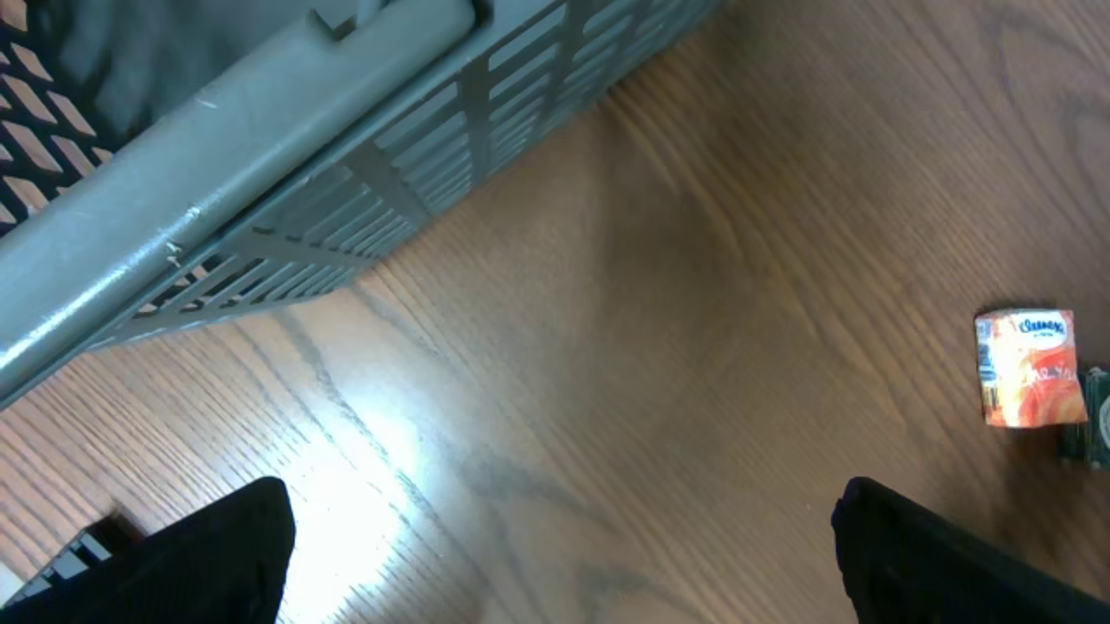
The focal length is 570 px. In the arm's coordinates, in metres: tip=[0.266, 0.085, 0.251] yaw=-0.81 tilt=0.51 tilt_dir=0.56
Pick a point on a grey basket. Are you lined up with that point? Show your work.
Grey basket: at (295, 165)
Spot straight below the gripper: (510, 384)
Error right in the picture ≈ -0.053 m
Error up in the picture ≈ 0.065 m
Picture right, in the arm's axes = (cos(yaw), sin(yaw)) = (cos(-0.81), sin(-0.81)) = (0.689, -0.724)
Picture up, in the arm's axes = (-sin(yaw), cos(yaw)) = (0.724, 0.689)
Move = error right × picture right + error up × picture up = -0.053 × (0.689, -0.724) + 0.065 × (0.724, 0.689) = (0.011, 0.083) m
Goal = tip + move = (0.266, 0.085) + (0.011, 0.083) = (0.277, 0.168) m
Length of the move = √(0.011² + 0.083²) = 0.084 m
Lined up (within 0.02 m)? 0.084 ≥ 0.02, so no
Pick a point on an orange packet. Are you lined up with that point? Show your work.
Orange packet: at (1027, 337)
Spot straight below the gripper: (510, 384)
Error right in the picture ≈ 0.326 m
Error up in the picture ≈ 0.033 m
Picture right, in the arm's axes = (cos(yaw), sin(yaw)) = (cos(-0.81), sin(-0.81)) = (0.689, -0.724)
Picture up, in the arm's axes = (-sin(yaw), cos(yaw)) = (0.724, 0.689)
Move = error right × picture right + error up × picture up = 0.326 × (0.689, -0.724) + 0.033 × (0.724, 0.689) = (0.249, -0.213) m
Goal = tip + move = (0.266, 0.085) + (0.249, -0.213) = (0.515, -0.128) m
Length of the move = √(0.249² + (-0.213)²) = 0.328 m
Lined up (within 0.02 m)? 0.328 ≥ 0.02, so no
